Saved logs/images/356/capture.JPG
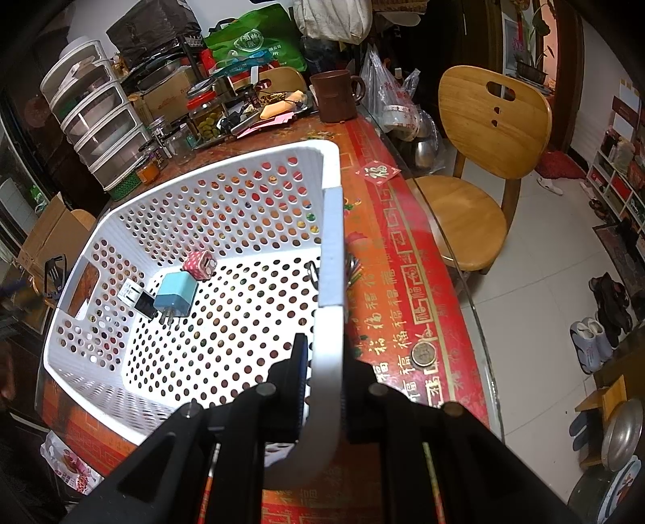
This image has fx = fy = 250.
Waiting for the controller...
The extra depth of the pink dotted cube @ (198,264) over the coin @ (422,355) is 6.6 centimetres.
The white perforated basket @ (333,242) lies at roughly 11.1 centimetres from the camera.
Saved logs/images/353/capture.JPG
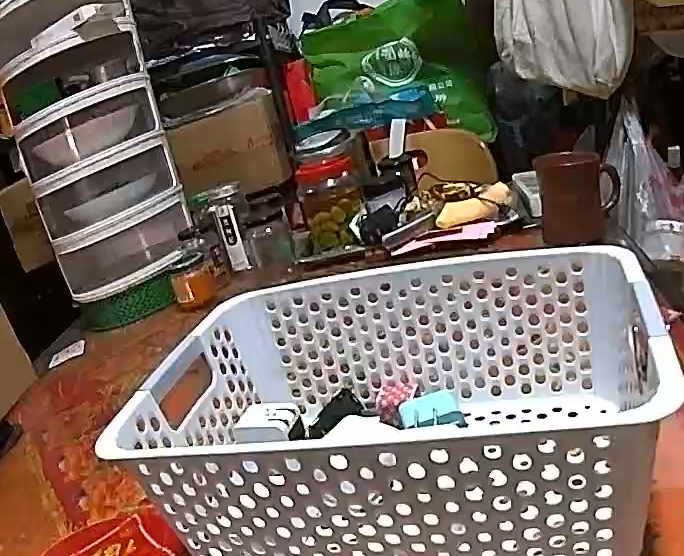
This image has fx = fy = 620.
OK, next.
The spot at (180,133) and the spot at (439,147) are 57.8 centimetres apart.
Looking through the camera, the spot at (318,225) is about 94.8 centimetres away.
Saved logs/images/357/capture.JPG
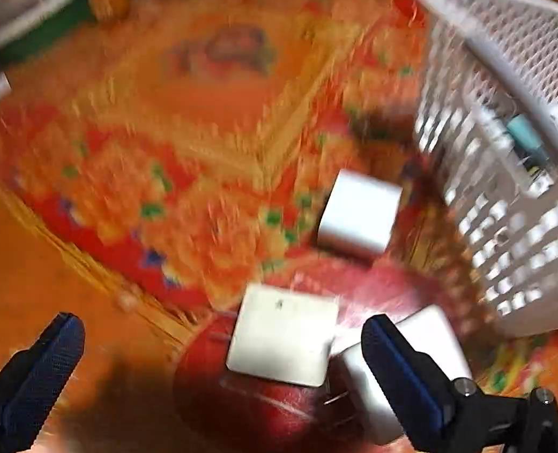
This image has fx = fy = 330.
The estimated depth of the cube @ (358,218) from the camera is 18.9 centimetres.
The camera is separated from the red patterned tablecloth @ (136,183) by 24.7 centimetres.
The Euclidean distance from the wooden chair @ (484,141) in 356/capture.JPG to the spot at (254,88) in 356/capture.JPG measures 76.3 centimetres.
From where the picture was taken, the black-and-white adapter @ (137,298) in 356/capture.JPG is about 23.7 centimetres away.
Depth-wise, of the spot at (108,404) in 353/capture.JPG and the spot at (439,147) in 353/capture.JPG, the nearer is the spot at (108,404) in 353/capture.JPG.
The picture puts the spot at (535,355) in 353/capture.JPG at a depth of 44.6 centimetres.
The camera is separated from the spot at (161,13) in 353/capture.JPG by 132.3 centimetres.
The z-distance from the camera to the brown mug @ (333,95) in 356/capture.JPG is 43.0 centimetres.
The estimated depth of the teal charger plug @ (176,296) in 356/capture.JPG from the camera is 23.9 centimetres.
